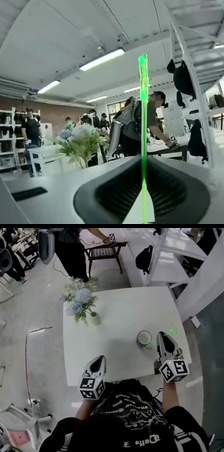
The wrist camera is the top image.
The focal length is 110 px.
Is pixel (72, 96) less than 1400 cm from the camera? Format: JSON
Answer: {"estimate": true}
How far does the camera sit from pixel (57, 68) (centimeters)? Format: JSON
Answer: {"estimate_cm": 334.0}
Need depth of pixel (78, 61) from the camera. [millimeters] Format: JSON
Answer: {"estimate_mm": 3051}
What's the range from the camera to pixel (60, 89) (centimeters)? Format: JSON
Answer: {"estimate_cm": 492.6}
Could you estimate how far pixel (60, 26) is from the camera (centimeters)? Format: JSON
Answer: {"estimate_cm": 179.7}
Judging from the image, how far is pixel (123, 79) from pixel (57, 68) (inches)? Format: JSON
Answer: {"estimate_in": 100.1}
